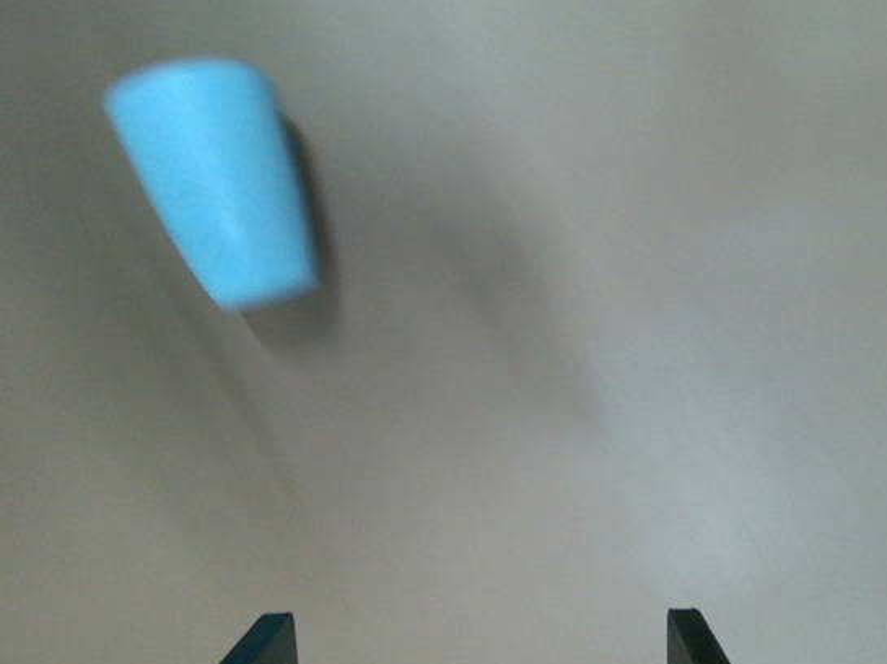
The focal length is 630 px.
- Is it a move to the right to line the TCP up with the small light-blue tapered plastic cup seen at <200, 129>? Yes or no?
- no
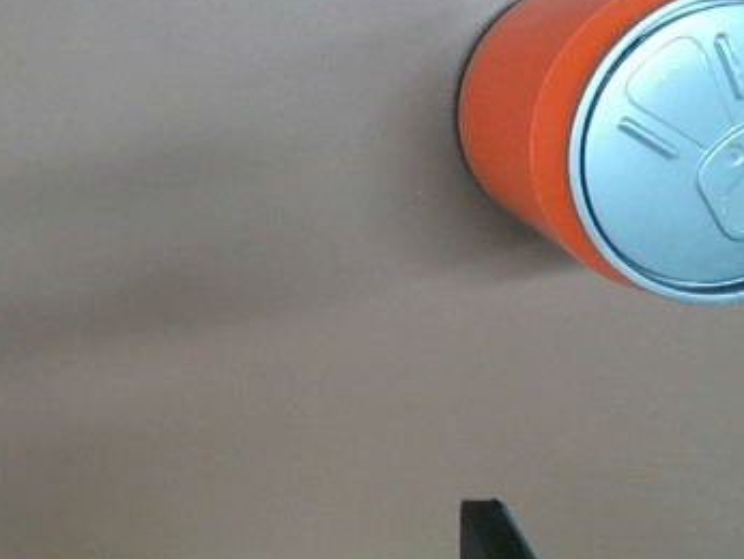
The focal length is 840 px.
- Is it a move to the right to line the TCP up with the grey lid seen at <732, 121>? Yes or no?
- yes
